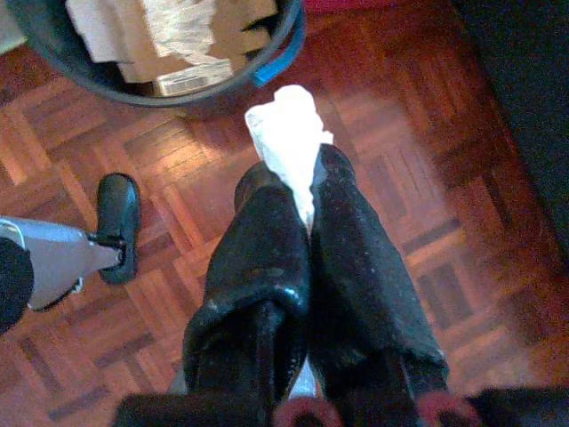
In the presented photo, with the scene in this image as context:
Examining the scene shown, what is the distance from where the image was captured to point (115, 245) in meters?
0.588

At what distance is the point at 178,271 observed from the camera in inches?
26.17

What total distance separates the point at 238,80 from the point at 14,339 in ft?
2.169

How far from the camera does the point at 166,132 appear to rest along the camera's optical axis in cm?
64.1

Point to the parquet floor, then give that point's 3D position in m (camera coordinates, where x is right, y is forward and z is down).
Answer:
(462,231), at (0.344, 0.679, 0.046)

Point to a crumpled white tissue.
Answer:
(290, 138)

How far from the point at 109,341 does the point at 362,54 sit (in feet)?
2.287

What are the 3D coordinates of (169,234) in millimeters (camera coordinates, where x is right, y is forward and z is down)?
(-206, 660, 49)

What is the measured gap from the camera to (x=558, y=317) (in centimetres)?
68.8

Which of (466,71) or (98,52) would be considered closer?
(98,52)

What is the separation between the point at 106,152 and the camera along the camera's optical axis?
0.643 m

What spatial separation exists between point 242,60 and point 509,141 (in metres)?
0.514

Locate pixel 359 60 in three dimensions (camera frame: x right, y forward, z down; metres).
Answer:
(0.138, 0.636, -0.261)

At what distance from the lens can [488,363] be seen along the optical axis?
2.301 ft

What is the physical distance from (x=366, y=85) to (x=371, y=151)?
0.117 metres

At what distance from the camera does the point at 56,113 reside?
2.081ft

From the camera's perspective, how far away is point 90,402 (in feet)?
2.243

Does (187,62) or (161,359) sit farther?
(161,359)
